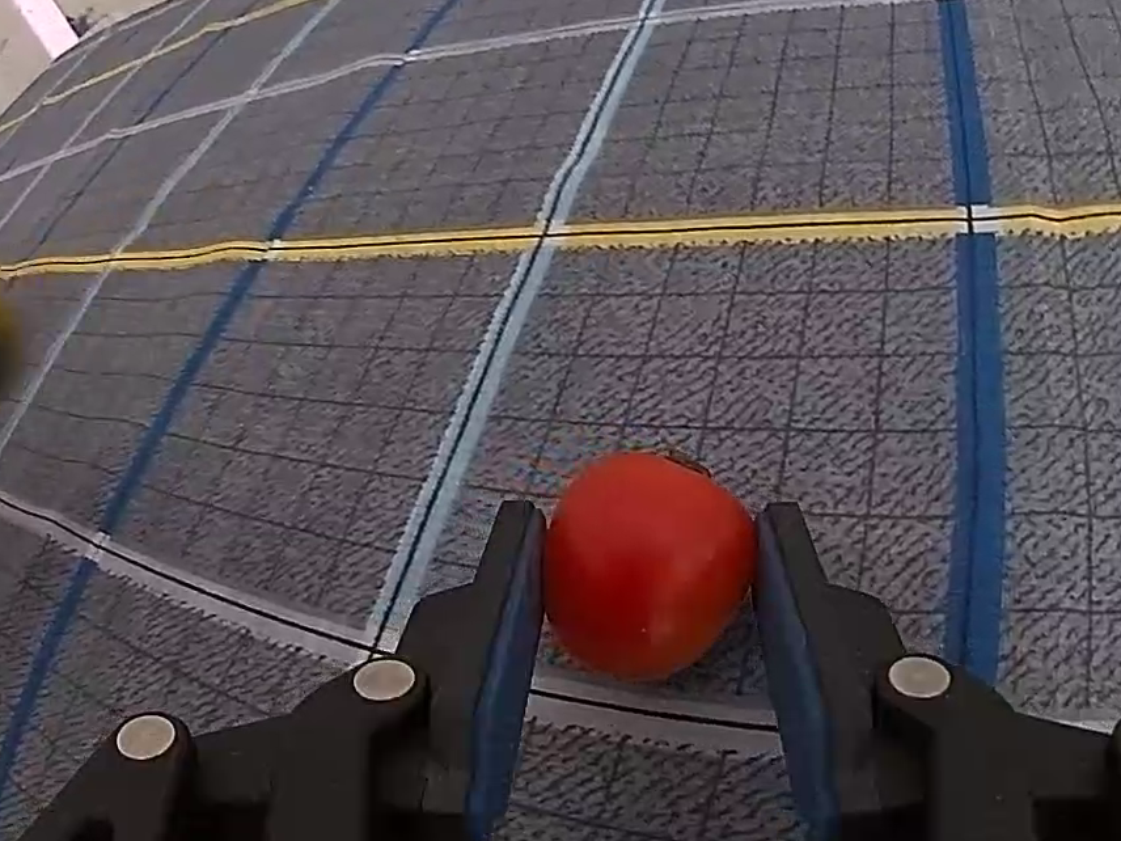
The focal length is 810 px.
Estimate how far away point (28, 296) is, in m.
0.300
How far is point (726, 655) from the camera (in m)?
0.125
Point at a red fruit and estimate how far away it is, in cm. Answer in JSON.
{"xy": [648, 563], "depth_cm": 10.3}
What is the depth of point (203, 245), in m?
0.264
